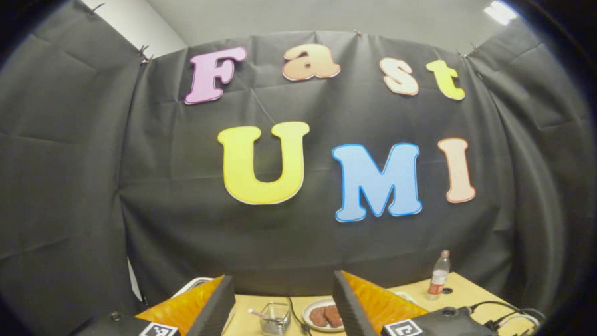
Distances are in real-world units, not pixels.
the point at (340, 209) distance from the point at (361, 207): 90 mm
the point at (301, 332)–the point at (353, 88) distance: 1121 mm
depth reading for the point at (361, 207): 818 mm
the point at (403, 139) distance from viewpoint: 853 mm
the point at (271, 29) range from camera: 2128 mm
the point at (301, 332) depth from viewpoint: 511 mm
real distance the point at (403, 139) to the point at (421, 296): 774 mm
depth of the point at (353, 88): 880 mm
